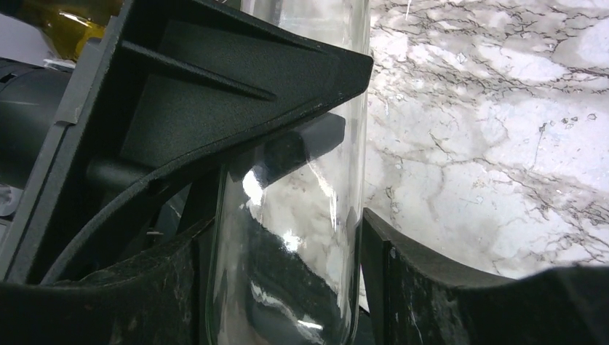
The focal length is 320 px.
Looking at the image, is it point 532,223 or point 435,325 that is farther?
point 532,223

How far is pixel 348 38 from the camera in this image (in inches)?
5.06

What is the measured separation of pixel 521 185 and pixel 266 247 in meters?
0.274

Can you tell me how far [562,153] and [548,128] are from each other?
0.081ft

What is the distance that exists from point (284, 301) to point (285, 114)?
0.223ft

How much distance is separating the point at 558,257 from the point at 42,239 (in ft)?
1.170

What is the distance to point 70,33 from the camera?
0.233 m

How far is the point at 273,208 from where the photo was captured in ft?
0.391

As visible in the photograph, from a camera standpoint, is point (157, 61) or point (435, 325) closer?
point (435, 325)

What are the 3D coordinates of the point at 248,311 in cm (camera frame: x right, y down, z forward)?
(-2.1, 5.2, 11.6)

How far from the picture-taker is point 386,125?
340mm

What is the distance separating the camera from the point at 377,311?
0.342ft

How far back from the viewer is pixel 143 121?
105 millimetres

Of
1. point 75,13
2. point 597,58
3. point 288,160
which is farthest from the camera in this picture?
point 597,58

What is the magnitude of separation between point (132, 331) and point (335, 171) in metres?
0.083

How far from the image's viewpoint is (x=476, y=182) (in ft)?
0.994

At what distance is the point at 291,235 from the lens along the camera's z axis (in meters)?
0.119

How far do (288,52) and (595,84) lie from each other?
0.305 m

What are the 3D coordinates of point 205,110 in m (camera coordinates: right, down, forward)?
(-0.033, -0.021, 0.104)

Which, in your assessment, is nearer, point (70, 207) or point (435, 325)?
point (435, 325)

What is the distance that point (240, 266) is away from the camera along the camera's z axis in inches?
4.64

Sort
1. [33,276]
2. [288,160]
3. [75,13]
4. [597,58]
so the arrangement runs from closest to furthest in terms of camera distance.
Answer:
[33,276] < [288,160] < [75,13] < [597,58]

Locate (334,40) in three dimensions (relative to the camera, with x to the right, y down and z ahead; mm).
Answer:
(12, -53, 126)
